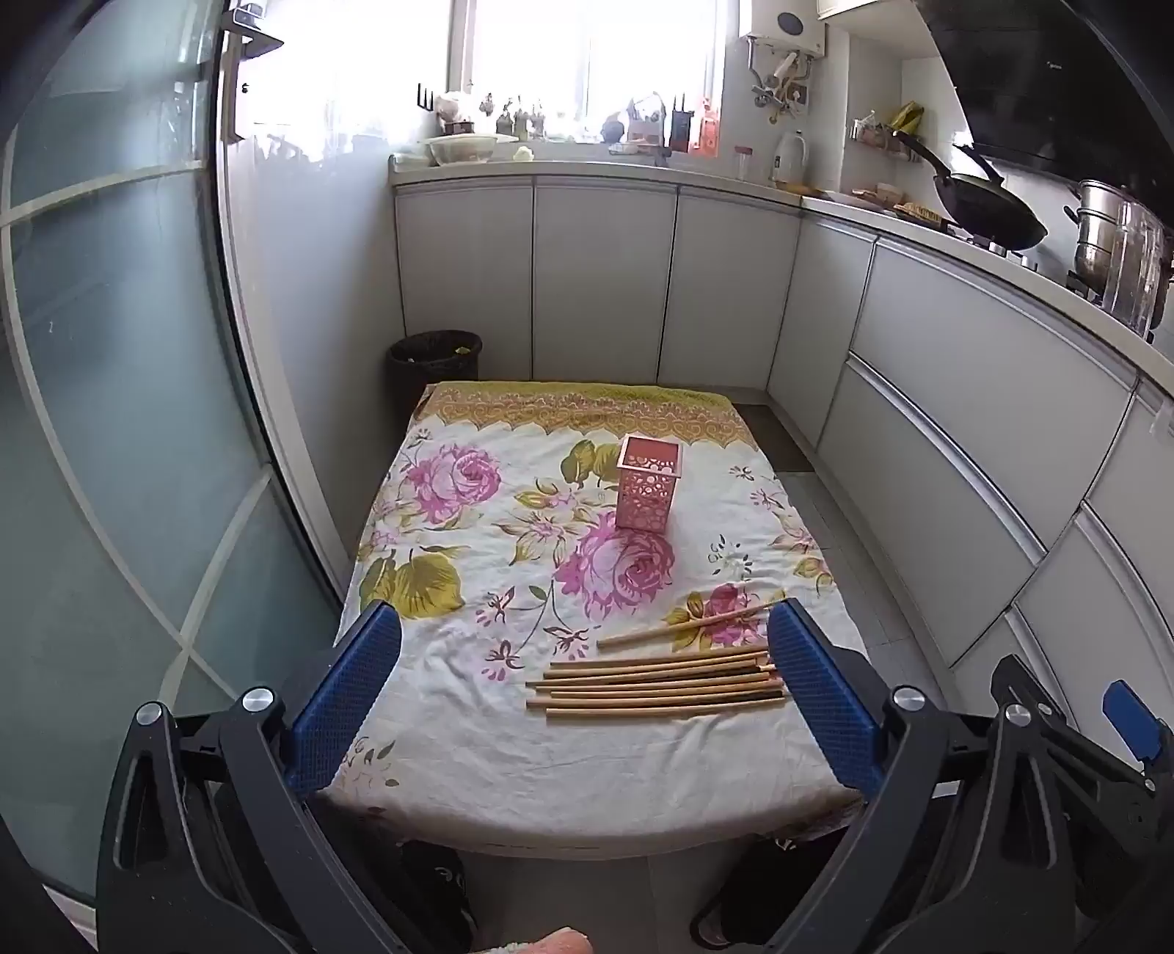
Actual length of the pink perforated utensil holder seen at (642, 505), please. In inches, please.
~4.8 in
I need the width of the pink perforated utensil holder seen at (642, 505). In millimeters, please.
~69 mm
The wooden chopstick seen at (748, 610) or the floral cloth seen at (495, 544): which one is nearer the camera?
The wooden chopstick
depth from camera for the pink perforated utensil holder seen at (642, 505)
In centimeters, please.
~57.6 cm
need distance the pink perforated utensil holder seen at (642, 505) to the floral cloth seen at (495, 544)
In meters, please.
~0.194 m
